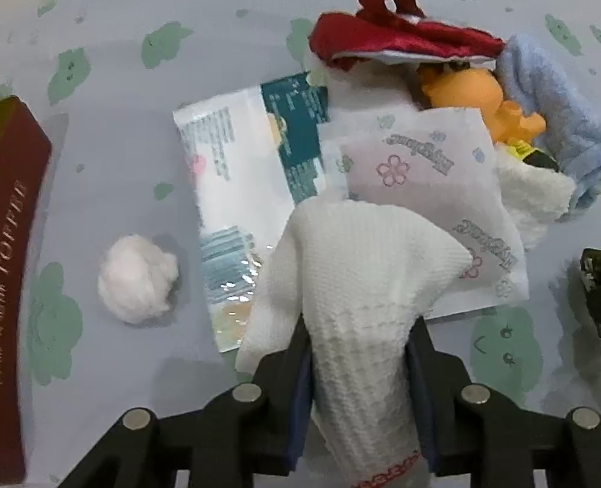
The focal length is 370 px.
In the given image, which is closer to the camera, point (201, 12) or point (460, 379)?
point (460, 379)

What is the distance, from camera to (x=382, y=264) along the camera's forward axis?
10.3cm

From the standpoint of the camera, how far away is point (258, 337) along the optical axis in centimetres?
12.5

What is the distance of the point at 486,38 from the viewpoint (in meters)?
0.170

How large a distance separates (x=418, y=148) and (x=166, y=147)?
0.148 m

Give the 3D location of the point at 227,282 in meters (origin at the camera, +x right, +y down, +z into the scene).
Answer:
(-0.033, 0.017, 0.167)

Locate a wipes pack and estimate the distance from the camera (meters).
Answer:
(240, 164), 0.179 meters

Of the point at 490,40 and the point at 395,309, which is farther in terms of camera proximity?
the point at 490,40

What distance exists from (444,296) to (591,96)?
0.264m

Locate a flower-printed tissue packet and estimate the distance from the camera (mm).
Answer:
(427,176), 151 mm

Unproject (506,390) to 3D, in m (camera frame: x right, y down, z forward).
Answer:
(0.100, 0.076, 0.154)

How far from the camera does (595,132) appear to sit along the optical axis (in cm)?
15.1

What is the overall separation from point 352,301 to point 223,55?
8.69 inches

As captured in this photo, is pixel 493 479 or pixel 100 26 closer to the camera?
pixel 493 479

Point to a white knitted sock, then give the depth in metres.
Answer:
(361, 266), 0.104 metres

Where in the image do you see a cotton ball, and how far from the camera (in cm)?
[138,269], 14.8 cm

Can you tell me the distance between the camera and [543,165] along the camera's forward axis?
5.82 inches

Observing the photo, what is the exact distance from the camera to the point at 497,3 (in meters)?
0.283

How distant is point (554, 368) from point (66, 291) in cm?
27.0

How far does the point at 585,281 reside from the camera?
14.9 cm

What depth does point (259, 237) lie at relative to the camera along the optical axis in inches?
6.61
